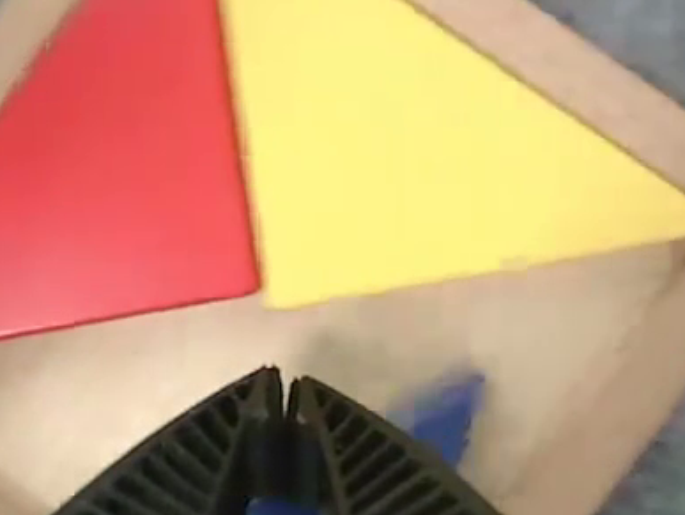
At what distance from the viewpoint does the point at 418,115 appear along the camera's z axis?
12.5 cm

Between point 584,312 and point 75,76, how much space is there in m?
0.090

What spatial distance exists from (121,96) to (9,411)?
58mm

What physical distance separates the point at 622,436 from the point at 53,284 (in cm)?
9.4

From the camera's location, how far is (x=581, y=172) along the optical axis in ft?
0.410

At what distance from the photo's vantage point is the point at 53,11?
12.9 cm

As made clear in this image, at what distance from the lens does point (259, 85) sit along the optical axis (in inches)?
5.00

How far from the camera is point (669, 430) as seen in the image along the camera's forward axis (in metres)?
0.135

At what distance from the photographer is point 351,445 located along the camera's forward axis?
0.112m

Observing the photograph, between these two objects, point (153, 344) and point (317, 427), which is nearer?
point (317, 427)

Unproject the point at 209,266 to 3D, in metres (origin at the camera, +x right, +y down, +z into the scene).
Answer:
(-0.021, 0.001, 0.127)

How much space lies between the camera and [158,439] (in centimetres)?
10.5

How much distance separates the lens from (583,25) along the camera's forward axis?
0.133m

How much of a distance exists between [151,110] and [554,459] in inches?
3.39

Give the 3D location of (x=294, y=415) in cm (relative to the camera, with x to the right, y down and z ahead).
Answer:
(-0.7, 2.3, 11.8)

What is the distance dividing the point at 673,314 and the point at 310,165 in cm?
6.2

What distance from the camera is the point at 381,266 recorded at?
12.6cm

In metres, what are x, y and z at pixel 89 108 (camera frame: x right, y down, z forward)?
(-0.041, -0.024, 0.128)

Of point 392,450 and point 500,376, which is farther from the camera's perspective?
point 500,376
